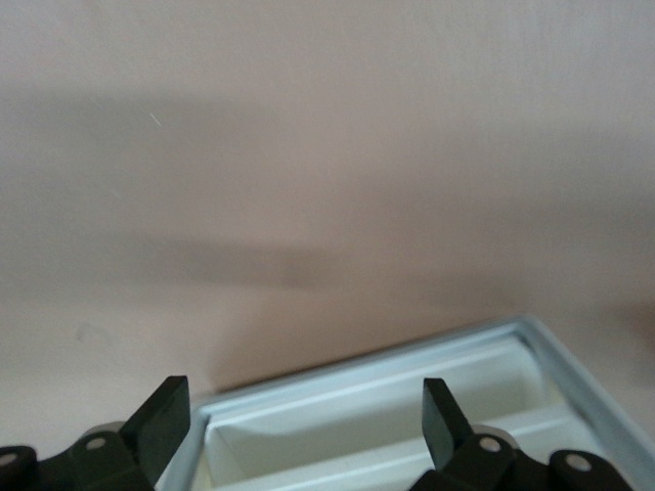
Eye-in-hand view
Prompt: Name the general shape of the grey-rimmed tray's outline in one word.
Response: Rectangular

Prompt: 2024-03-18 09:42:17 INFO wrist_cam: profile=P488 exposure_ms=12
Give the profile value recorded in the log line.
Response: P488

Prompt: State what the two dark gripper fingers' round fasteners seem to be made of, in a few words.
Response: Metal

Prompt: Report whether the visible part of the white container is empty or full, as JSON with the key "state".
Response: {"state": "empty"}

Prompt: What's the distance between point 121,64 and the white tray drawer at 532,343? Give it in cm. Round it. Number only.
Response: 32

